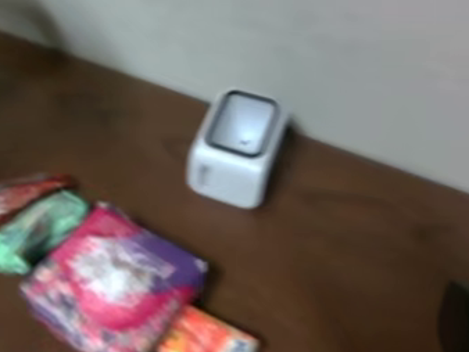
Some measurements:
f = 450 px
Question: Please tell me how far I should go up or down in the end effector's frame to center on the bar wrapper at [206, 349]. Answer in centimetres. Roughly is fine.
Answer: 23 cm down

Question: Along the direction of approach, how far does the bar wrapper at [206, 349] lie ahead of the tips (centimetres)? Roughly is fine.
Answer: 21 cm

